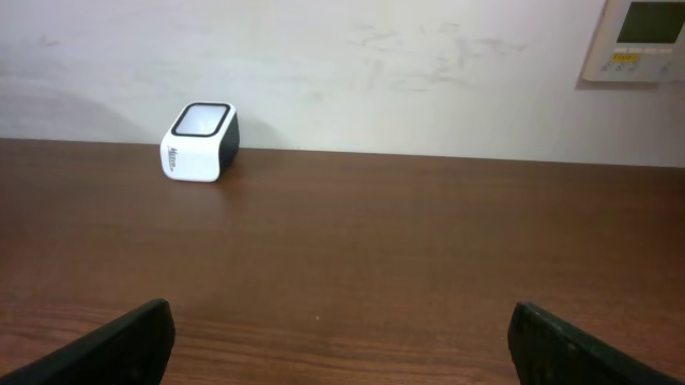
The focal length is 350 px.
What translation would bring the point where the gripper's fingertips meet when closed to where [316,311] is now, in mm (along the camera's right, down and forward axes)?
(-21, 74, 218)

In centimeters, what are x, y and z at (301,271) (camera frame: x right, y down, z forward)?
(-3.9, 8.3, 35.9)

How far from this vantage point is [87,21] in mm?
565

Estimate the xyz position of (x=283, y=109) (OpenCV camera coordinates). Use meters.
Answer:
(-0.099, -0.144, 0.614)

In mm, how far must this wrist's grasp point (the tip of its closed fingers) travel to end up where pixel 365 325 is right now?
222

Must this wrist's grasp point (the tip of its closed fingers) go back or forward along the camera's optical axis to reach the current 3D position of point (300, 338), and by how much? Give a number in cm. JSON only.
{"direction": "forward", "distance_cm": 19.4}

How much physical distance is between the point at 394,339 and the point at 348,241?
137 millimetres

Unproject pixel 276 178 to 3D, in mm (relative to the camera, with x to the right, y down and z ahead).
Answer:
(-98, -20, 543)

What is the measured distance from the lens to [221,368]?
264 millimetres

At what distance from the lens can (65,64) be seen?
60.3cm

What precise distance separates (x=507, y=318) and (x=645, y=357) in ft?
0.336

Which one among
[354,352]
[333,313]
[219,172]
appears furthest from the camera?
[219,172]

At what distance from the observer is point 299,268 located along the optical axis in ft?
1.188

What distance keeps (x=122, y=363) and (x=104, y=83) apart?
695 millimetres

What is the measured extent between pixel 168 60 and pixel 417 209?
0.481 m

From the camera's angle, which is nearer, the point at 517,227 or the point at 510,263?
the point at 510,263

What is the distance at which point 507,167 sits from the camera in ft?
1.952

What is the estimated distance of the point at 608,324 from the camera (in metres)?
0.305

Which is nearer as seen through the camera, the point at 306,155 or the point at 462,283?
the point at 462,283

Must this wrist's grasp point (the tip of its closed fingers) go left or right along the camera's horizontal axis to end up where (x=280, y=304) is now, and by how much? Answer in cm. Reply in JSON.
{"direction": "left", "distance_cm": 5.4}

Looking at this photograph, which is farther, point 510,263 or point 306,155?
point 306,155

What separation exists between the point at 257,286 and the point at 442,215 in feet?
0.830

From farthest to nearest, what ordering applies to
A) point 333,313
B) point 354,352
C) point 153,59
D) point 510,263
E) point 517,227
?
1. point 153,59
2. point 517,227
3. point 510,263
4. point 333,313
5. point 354,352

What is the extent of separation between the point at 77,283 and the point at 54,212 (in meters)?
0.171

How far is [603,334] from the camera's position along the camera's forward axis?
29.6 centimetres

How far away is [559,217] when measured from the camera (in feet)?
1.501

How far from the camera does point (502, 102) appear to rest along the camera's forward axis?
0.580 m
